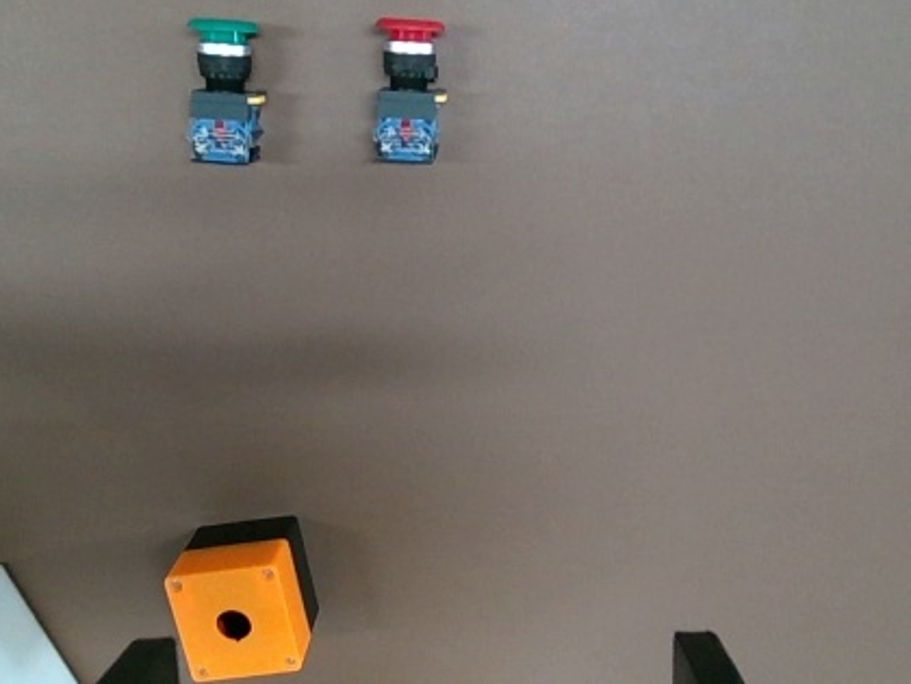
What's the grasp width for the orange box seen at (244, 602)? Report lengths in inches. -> My estimate is 3.5 in.
